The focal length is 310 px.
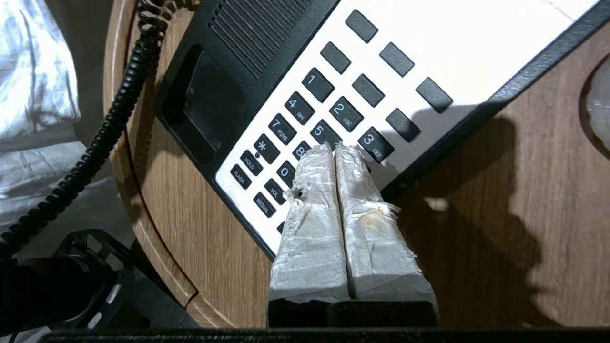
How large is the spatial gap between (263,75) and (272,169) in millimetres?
53

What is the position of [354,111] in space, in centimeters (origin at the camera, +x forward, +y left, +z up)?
(14.8, -2.4, 3.0)

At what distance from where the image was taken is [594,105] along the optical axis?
0.136 meters

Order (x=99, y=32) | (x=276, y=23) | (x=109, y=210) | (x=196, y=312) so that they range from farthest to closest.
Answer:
(x=109, y=210), (x=99, y=32), (x=196, y=312), (x=276, y=23)

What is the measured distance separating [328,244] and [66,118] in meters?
0.440

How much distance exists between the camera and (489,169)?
0.556 feet

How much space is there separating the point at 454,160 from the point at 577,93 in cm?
6.3

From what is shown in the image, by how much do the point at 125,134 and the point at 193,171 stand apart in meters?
0.079

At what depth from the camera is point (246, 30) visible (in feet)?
0.551

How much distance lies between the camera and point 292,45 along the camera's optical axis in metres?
0.158

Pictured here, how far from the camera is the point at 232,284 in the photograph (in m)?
0.233

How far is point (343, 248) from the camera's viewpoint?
7.9 cm

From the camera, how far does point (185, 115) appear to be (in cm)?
22.2

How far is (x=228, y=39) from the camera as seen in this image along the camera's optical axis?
175mm

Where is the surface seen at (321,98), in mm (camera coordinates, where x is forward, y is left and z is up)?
(156, -8, 38)

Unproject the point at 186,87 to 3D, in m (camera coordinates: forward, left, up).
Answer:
(0.213, 0.083, 0.059)

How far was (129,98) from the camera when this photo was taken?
246mm

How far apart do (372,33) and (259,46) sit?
2.47 inches

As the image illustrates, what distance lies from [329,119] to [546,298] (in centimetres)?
15.4

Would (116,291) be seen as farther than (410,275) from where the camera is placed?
Yes

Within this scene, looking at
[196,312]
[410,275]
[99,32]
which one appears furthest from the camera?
[99,32]

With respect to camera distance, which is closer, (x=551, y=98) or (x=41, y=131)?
(x=551, y=98)

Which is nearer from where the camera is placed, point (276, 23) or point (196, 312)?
point (276, 23)
